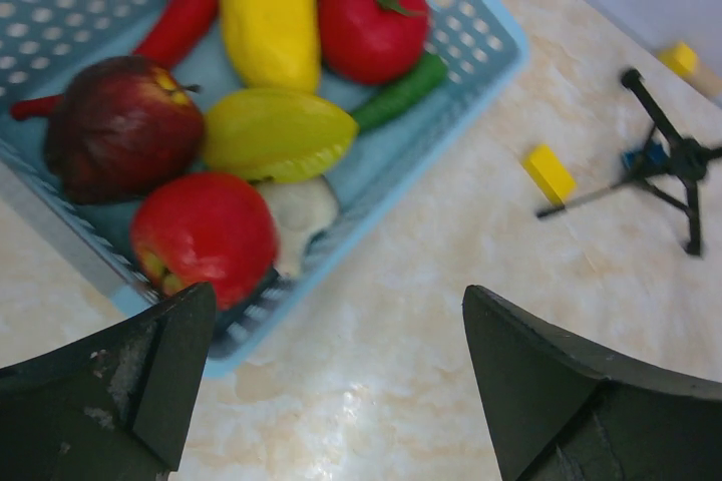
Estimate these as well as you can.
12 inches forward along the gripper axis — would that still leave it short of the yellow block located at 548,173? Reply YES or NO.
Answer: NO
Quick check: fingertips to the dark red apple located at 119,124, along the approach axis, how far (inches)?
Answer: 4.0 inches
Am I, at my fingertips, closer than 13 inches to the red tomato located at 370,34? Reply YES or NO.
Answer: YES
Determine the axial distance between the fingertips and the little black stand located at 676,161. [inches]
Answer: 7.8 inches
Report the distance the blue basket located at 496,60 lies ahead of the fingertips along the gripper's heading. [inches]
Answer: 8.4 inches
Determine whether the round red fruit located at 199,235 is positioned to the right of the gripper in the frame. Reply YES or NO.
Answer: NO
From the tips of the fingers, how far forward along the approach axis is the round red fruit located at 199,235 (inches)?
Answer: 2.4 inches
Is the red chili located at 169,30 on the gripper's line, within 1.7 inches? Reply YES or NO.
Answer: NO
